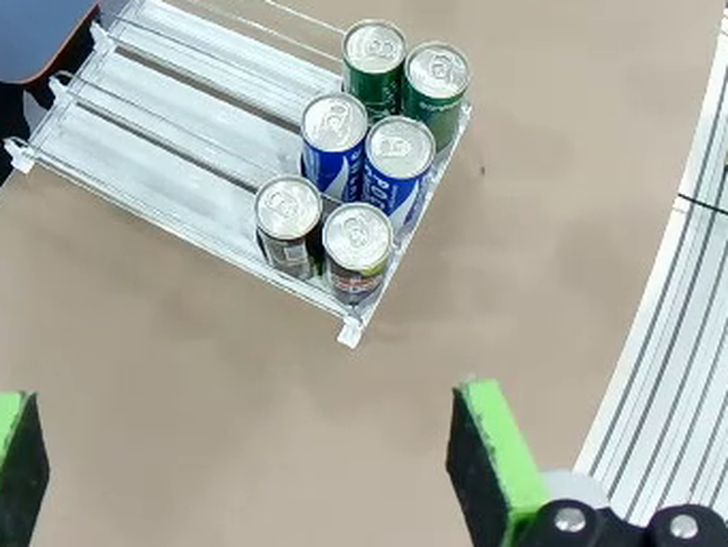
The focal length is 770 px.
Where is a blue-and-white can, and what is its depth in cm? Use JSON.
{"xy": [334, 118], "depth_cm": 57.9}
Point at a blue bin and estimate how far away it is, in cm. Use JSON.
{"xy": [5, 18], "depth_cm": 49.5}
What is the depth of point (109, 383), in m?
0.651
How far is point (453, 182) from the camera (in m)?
0.697
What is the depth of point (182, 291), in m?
0.680
